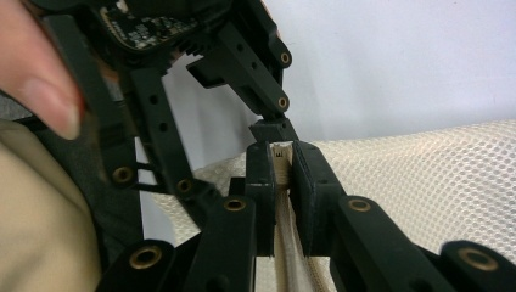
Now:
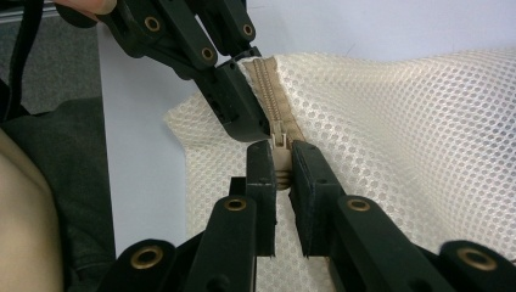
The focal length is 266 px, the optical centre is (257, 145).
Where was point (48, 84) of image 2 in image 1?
hidden
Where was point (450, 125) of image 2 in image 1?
[470, 195]
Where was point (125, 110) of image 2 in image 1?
hidden
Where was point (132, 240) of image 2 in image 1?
hidden
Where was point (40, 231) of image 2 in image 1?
[83, 253]
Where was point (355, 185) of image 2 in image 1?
hidden
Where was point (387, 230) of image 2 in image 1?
on the gripper
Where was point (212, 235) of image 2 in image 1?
on the gripper
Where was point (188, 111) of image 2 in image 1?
[212, 170]
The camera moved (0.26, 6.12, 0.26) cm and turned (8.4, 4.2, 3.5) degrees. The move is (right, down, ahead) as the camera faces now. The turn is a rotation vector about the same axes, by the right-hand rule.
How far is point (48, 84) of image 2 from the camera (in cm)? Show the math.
Match in image 1: hidden, so can't triangulate
Depth ≈ 85.2 cm
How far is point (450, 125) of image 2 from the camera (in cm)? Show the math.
Match in image 1: (470, 195)
Lens distortion: small
Corrected for the turn = (470, 195) rotated by (-8.4, -4.2, -3.5) degrees = (450, 220)
Parallax in y = 220 - 125 = 95 px
Pixels from centre = 220 - 145 = 75 px
Depth = (focal length × move down - pixels from centre × move ahead) / parallax = (266 × 6.12 - 75 × 0.26) / 95 = (1627.92 - 19.5) / 95 = 1608.42 / 95 = 16.9 cm
